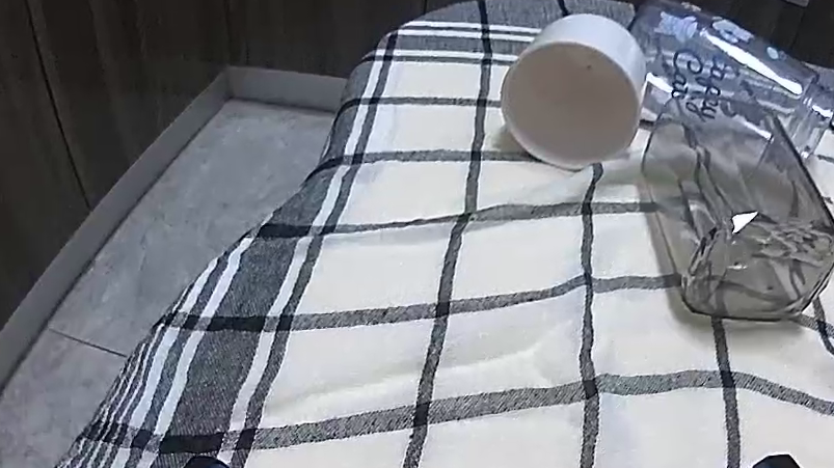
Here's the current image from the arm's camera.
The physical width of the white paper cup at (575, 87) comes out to 0.07 meters.
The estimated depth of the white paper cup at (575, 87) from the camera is 0.29 meters.
